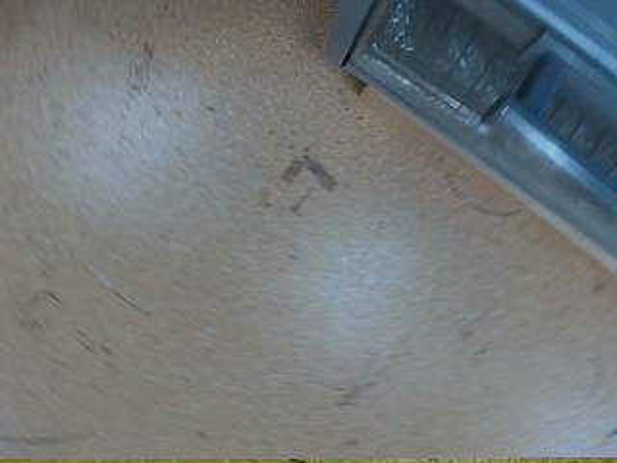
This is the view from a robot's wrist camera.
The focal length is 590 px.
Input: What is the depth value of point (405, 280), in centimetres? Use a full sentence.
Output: Looking through the camera, point (405, 280) is about 53.6 cm away.
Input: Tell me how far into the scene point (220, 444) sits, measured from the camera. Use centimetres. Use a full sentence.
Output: In camera coordinates, point (220, 444) has a depth of 54.3 cm.
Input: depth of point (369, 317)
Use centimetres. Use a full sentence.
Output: From the lens, point (369, 317) is about 53.8 cm away.
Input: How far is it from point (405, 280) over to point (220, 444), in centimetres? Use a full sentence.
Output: The actual distance between point (405, 280) and point (220, 444) is close to 22.6 cm.
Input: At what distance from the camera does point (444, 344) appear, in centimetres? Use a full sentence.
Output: Point (444, 344) has a depth from the camera of 54.4 cm.
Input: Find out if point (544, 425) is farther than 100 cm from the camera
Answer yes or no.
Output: No
